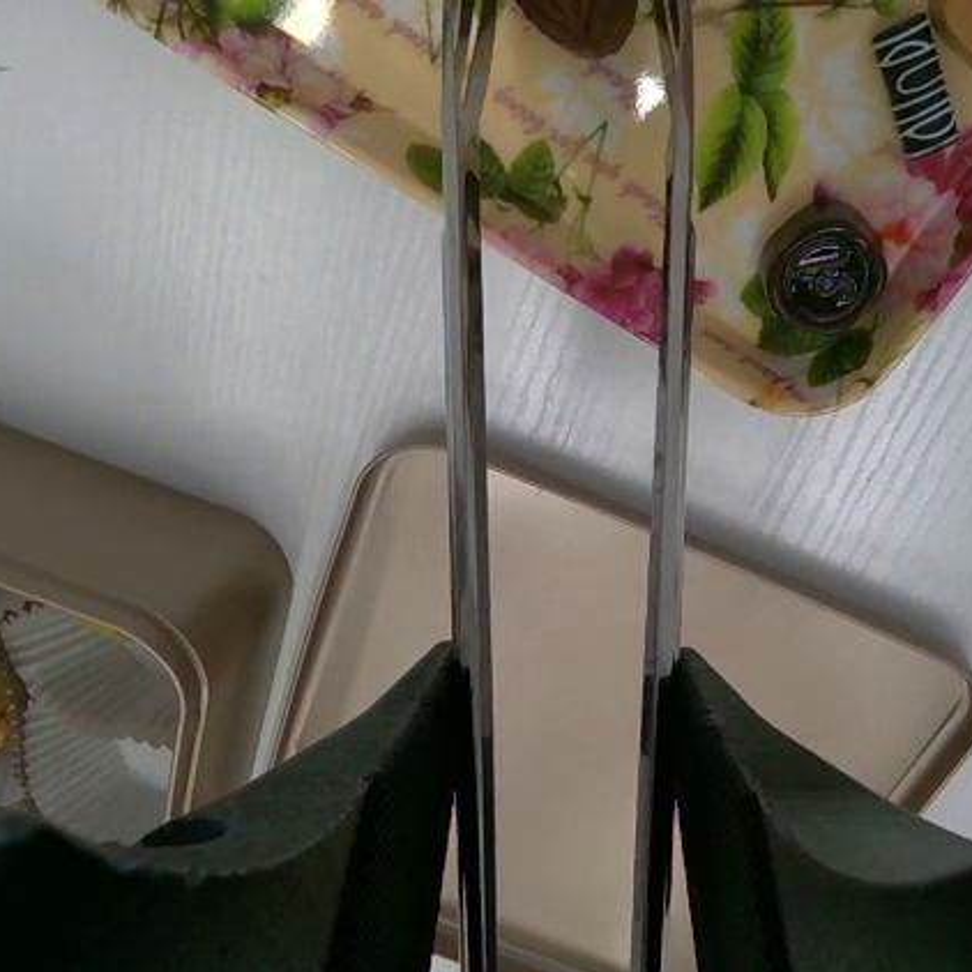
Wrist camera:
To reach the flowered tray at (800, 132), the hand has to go right.
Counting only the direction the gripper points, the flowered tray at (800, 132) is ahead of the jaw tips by 112 mm.
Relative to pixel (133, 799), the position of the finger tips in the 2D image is higher.
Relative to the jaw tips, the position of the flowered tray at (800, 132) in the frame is higher.
